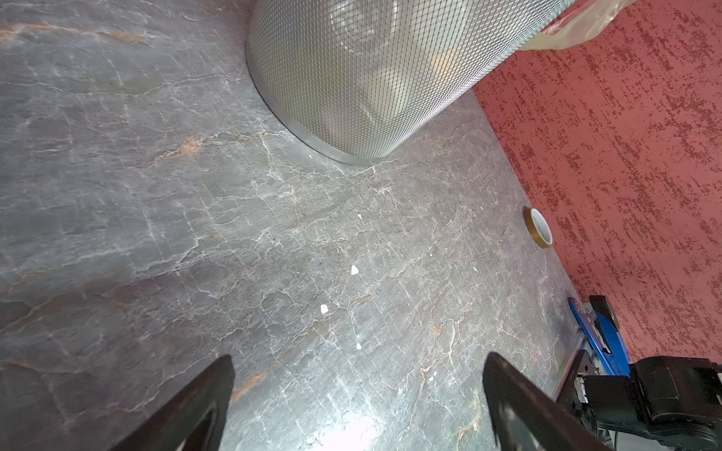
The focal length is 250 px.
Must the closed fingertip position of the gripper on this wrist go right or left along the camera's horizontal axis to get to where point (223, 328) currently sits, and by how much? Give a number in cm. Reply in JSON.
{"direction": "left", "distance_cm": 8.9}

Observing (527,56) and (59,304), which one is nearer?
(59,304)

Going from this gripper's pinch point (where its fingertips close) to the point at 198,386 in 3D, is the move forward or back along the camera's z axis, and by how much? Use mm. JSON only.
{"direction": "back", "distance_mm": 18}

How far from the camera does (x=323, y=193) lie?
0.262 metres

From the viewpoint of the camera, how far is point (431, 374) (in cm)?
25.4

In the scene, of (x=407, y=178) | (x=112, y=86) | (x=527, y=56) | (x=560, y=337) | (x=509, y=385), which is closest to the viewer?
(x=509, y=385)

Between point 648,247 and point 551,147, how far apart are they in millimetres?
283

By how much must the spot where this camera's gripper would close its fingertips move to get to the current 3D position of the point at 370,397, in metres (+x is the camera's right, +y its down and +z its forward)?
(0.011, 0.083, 0.115)

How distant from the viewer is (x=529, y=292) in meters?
0.450

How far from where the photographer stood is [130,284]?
5.90 inches

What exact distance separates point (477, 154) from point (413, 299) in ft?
1.327

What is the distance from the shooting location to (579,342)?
1.613 feet

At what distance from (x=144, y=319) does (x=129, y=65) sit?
0.183 metres

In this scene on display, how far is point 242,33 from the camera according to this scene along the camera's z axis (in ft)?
0.922

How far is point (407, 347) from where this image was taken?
0.249 meters

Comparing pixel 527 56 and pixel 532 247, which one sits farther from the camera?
pixel 527 56

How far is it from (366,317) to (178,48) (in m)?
0.284

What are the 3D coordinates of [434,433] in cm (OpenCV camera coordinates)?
(6.9, 17.8, 23.1)

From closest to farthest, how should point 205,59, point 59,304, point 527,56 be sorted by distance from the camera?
point 59,304 → point 205,59 → point 527,56

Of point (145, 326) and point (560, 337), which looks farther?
point (560, 337)

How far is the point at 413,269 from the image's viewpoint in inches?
11.69

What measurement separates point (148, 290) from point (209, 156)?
0.340 ft

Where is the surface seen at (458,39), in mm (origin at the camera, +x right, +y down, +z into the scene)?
(73, -126, 185)

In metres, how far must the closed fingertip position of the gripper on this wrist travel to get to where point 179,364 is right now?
0.121

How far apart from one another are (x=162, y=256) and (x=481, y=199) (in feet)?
1.586

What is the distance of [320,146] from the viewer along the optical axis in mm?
273

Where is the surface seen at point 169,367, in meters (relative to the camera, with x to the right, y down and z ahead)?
(-0.109, 0.078, 0.146)
